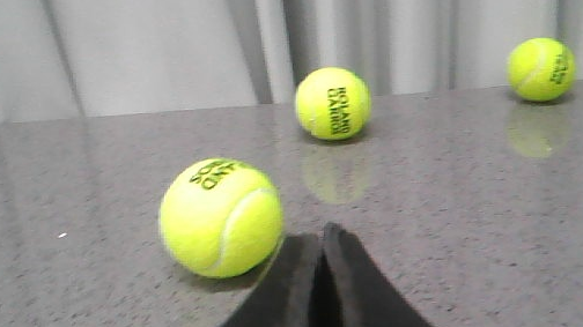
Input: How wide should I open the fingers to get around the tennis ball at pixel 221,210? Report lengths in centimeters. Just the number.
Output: 6.7
